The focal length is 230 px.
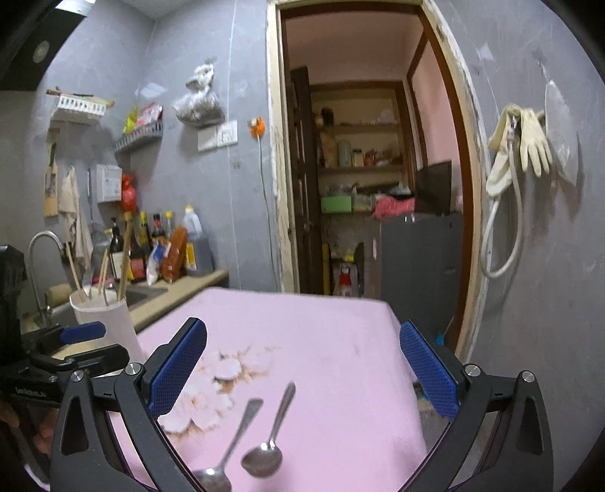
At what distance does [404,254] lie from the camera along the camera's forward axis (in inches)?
41.50

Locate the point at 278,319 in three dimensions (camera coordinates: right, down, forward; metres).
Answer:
(-0.043, 0.131, 0.447)

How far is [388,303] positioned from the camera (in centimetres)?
111.2

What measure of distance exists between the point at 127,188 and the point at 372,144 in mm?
1908

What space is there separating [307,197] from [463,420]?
152.8 centimetres

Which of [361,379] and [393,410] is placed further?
[361,379]

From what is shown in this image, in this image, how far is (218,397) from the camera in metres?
0.24

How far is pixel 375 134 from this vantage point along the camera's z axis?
1839 millimetres

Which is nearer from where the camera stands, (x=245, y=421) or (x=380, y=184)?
(x=245, y=421)

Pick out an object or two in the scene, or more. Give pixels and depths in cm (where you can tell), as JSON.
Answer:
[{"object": "counter", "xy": [181, 291], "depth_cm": 63.4}, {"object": "tap", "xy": [49, 233]}, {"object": "shorter spoon", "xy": [270, 443], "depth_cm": 17.4}, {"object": "longer spoon", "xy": [226, 450]}, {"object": "open doorway", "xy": [362, 189], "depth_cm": 188.2}]

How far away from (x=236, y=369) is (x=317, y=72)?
7.615 ft

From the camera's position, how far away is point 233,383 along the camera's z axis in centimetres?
26.9

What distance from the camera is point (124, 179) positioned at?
31.01 inches

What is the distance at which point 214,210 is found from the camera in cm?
81.5

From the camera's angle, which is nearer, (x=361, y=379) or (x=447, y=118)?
(x=361, y=379)

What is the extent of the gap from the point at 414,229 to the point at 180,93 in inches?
49.92

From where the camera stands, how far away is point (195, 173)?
802mm

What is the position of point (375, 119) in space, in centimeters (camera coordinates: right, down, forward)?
(68.7, -121.4, 178.2)
